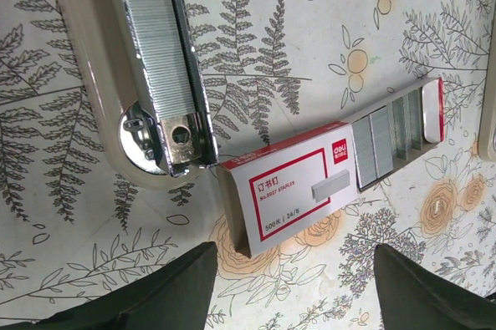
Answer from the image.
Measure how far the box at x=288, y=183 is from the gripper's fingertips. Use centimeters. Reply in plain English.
The straight-line distance between the gripper tips and the box at x=288, y=183 is 2.8 cm.
